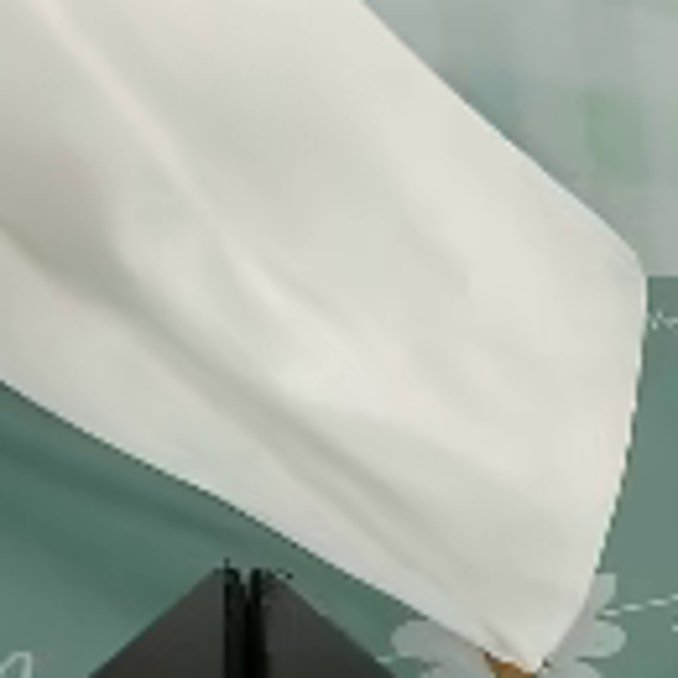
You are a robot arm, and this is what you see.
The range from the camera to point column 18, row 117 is 35 cm.
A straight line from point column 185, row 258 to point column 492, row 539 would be 15 cm long.
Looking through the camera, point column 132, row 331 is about 37 cm away.
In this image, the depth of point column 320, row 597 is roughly 40 cm.
